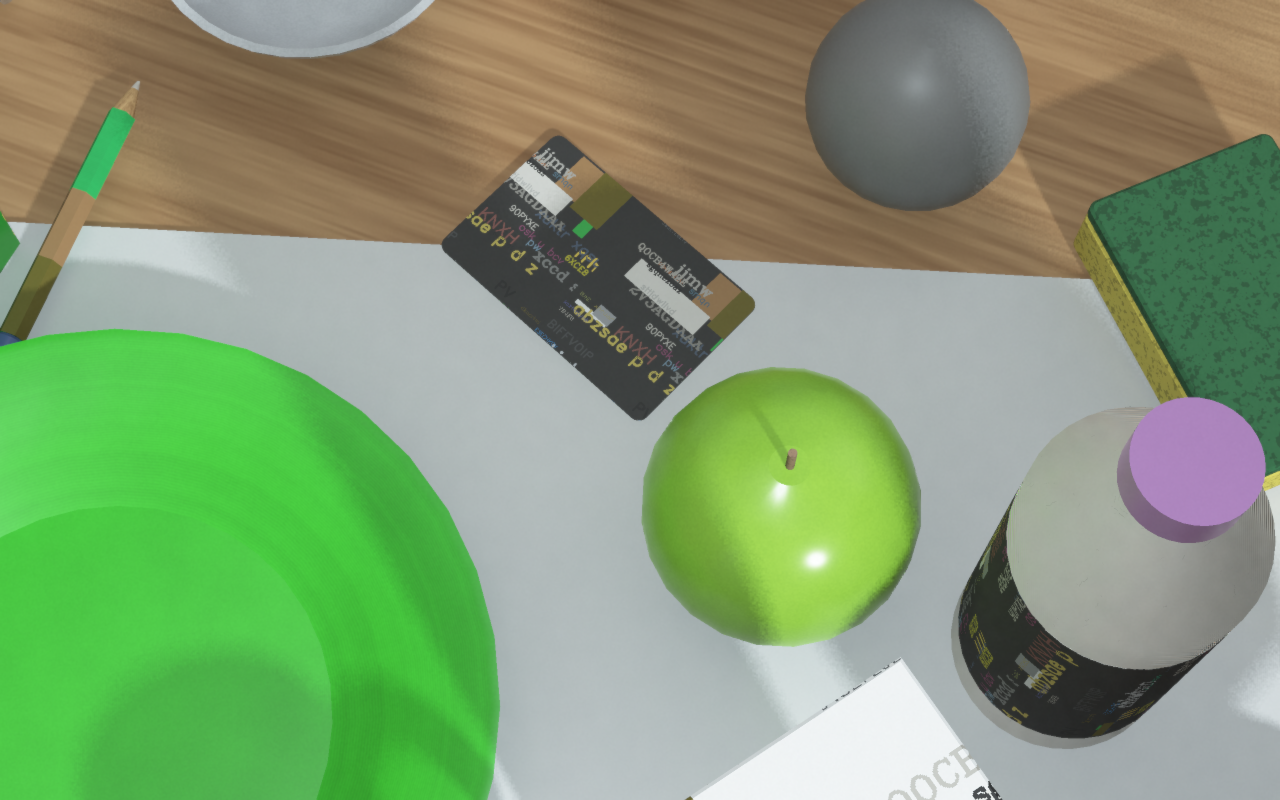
Which sits further from the lens, the point at (71, 757) or the bottle at (1115, 570)? Use a full sentence.

Given the bottle at (1115, 570) and the point at (71, 757), the farther one from the lens is the point at (71, 757).

Tell me the distance from the camera to the point at (572, 260). Use a full sentence.

From where the picture was taken, the point at (572, 260) is about 672 mm away.

Need depth of the card at (598, 277) from the camera. Use a full sentence.

The card at (598, 277) lies at roughly 670 mm from the camera.

quick q: the pencil at (69, 220) under 300 mm from the cam? (yes/no)

No

Please report the distance between the lens and the point at (899, 473). Use a full sentence.

The point at (899, 473) appears at a camera distance of 587 mm.

I want to know how far the pencil at (69, 220) is from the point at (572, 260). Use a full sentence.

The direct distance between the pencil at (69, 220) and the point at (572, 260) works out to 155 mm.

